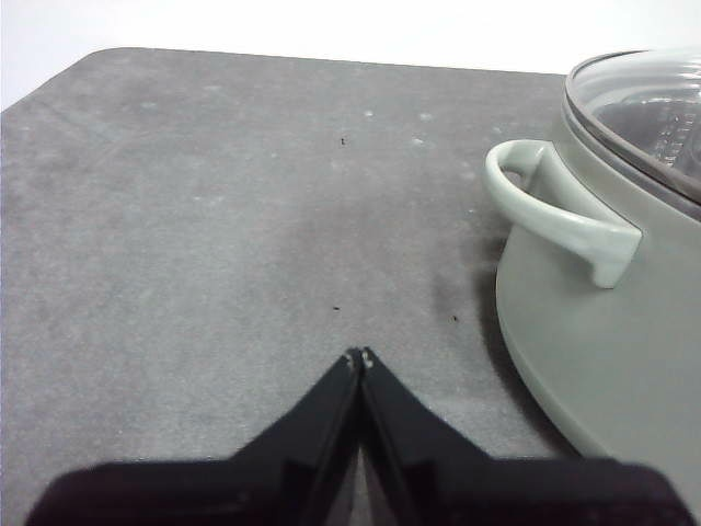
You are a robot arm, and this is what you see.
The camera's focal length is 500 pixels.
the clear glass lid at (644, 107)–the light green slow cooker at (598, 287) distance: 0.155 metres
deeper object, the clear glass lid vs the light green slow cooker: The clear glass lid
